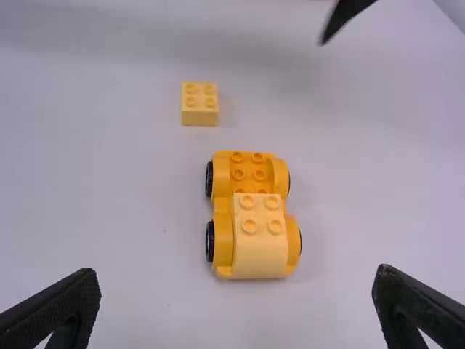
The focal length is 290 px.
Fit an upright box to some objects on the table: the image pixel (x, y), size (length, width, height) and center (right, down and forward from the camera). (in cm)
1. yellow toy brick: [249, 235]; [5.8, 4.9, 4.4]; [1.3, 4.3, 18.4] cm
2. yellow toy brick: [200, 104]; [3.4, 3.1, 2.2]; [-2.9, -6.1, 25.5] cm

